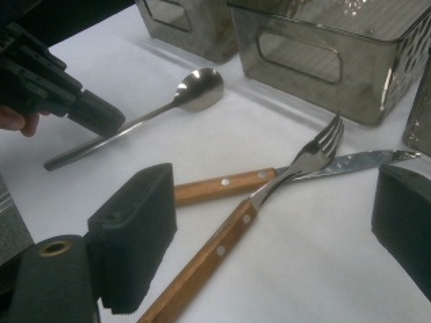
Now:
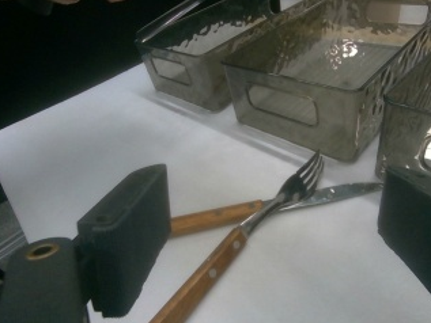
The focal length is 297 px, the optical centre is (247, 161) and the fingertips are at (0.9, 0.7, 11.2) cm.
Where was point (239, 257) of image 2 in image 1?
[249, 232]
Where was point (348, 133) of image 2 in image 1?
[375, 93]
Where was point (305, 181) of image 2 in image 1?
[323, 148]
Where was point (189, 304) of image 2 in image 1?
[196, 285]
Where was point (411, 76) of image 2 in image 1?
out of view
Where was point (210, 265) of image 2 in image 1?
[217, 241]
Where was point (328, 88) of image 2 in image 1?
[357, 38]
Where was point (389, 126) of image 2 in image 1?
[429, 86]
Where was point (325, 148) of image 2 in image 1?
[346, 109]
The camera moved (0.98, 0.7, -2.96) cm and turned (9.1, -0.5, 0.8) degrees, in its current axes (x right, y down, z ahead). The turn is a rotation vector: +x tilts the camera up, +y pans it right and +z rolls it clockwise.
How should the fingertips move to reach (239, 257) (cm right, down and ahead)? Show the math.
Same point in image 1: (249, 232)
Lens distortion: small
With the camera's turn undone = (249, 232) rotated by (-9.1, 0.5, -0.8) degrees = (253, 284)
Shift in y = 284 - 257 = 27 px
Pixels from centre = 284 - 161 = 123 px
Depth = (focal length · move down - pixels from centre · move ahead) / shift = (297 · 0.7 - 123 · (-2.96)) / 27 = (207.9 - (-364.08)) / 27 = 571.98 / 27 = 21.2 cm
Right of the camera = (x - centre x) · depth / focal length = (239 - 247) · 21.2 / 297 = -0.6 cm
Down from the camera = (y - centre y) · depth / focal length = (257 - 161) · 21.2 / 297 = 6.9 cm
Offset = (right, down, depth) - fingertips = (-0.6, 6.9, 21.2) - (0.9, 0.7, 11.2) = (-1.5, 6.2, 10.0) cm
Between the fingers? no
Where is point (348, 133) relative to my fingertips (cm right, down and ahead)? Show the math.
Same point in image 1: (375, 93)
Lens distortion: small
With the camera's turn undone = (375, 93) rotated by (-9.1, 0.5, -0.8) degrees = (374, 139)
Shift in x = 374 - 348 = 26 px
Pixels from centre = 374 - 247 = 127 px
Depth = (focal length · move right - pixels from centre · move ahead) / shift = (297 · 0.98 - 127 · (-2.96)) / 26 = (291.06 - (-375.92)) / 26 = 666.98 / 26 = 25.7 cm
Right of the camera = (x - centre x) · depth / focal length = (348 - 247) · 25.7 / 297 = 8.7 cm
Down from the camera = (y - centre y) · depth / focal length = (133 - 161) · 25.7 / 297 = -2.4 cm
Offset = (right, down, depth) - fingertips = (8.7, -2.4, 25.7) - (0.9, 0.7, 11.2) = (7.8, -3.1, 14.5) cm
Between the fingers? no
